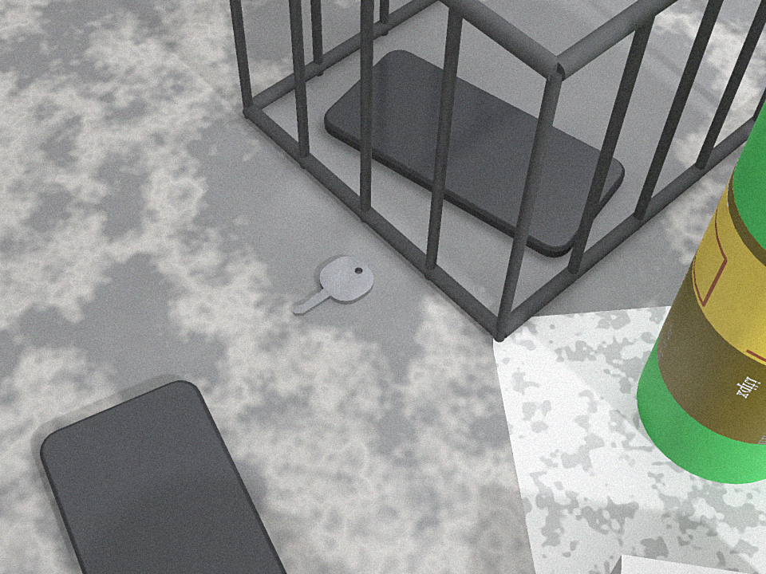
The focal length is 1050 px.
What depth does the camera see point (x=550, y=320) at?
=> Looking through the camera, point (x=550, y=320) is about 0.506 m away.
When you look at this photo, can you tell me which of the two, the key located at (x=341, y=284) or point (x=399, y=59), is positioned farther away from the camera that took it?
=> Depth comparison of the key located at (x=341, y=284) and point (x=399, y=59): the farther is point (x=399, y=59).
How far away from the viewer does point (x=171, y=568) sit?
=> By my estimate, point (x=171, y=568) is 0.425 m from the camera.
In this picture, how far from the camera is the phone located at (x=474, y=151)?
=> The phone located at (x=474, y=151) has a depth from the camera of 0.554 m.
